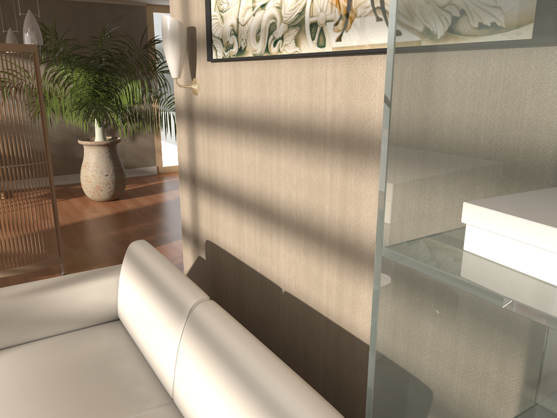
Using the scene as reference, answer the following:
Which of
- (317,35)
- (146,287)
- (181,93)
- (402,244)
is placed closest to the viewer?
(402,244)

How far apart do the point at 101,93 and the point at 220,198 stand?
12.4ft

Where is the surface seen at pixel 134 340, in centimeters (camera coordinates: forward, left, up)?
(195, 58, -53)

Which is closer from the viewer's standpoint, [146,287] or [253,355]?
[253,355]

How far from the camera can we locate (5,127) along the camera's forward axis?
6130mm

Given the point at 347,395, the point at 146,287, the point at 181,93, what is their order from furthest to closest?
the point at 181,93
the point at 146,287
the point at 347,395

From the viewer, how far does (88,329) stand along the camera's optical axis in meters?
2.09

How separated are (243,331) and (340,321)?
38 centimetres

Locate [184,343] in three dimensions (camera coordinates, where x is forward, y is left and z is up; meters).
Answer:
(1.54, 0.30, -0.43)

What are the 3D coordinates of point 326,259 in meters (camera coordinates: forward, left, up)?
(1.63, -0.16, -0.17)

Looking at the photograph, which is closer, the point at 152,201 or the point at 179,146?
the point at 179,146

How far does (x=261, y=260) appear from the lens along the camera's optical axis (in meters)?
2.02

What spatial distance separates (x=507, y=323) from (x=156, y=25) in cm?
711

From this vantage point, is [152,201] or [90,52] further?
[90,52]

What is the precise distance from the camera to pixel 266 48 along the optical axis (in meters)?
1.73

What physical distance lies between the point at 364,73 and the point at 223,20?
2.86ft

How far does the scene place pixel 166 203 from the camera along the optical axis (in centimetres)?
567

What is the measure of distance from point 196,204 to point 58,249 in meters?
1.61

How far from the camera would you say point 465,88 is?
1.60 ft

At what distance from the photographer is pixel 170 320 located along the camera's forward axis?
165 centimetres

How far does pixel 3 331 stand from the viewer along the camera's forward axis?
193 cm

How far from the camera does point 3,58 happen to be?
5952 millimetres

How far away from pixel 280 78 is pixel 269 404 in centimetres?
108
